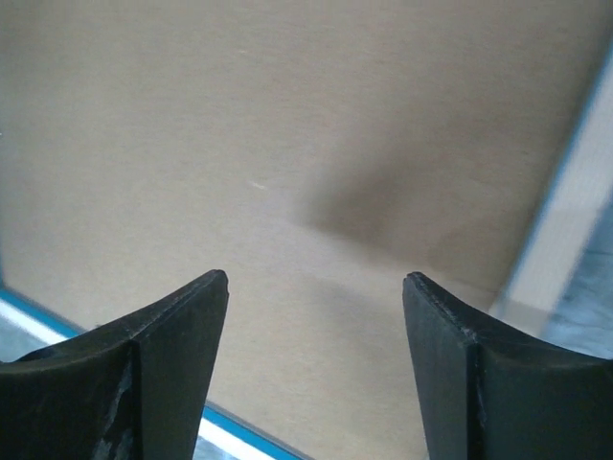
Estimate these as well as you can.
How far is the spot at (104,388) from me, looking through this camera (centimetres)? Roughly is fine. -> 7
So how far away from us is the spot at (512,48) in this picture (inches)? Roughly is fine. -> 5
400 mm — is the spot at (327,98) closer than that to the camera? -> Yep.
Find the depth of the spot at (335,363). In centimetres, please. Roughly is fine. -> 21
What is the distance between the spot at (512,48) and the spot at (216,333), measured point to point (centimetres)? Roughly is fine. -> 14
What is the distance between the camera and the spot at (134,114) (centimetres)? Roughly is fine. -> 22
